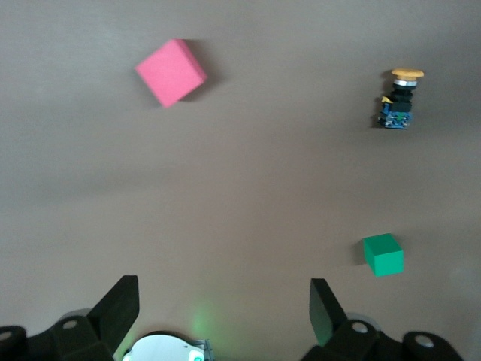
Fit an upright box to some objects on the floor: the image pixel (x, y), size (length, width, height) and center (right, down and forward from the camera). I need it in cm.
1. green cube: [384, 256], [5.5, 5.3, 5.1], [25.1, 13.0, 51.5] cm

